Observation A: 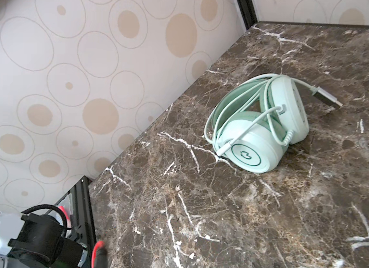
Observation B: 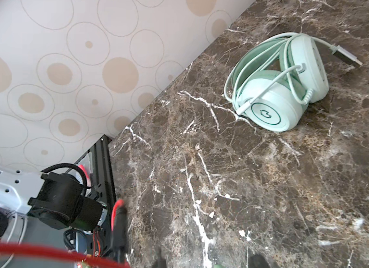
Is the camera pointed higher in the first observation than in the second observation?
Yes
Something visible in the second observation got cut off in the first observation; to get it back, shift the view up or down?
Down
